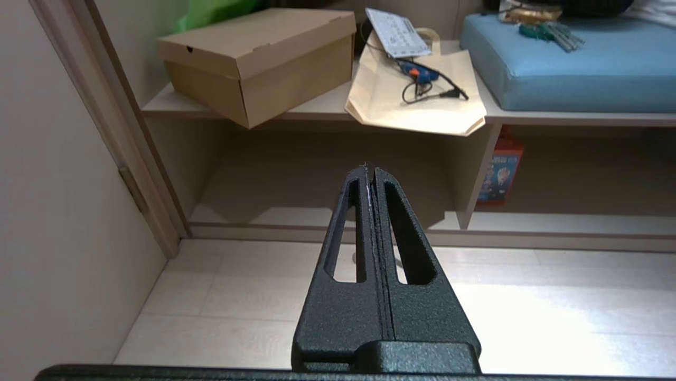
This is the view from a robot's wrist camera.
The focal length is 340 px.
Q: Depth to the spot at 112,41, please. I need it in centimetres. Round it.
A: 66 centimetres
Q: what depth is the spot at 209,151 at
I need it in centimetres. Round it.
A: 108 centimetres
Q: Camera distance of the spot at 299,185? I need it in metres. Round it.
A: 1.06 metres
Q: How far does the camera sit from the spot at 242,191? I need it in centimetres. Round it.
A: 105 centimetres
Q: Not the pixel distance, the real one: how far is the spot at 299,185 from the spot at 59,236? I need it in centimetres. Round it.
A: 60 centimetres
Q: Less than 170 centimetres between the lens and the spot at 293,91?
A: Yes
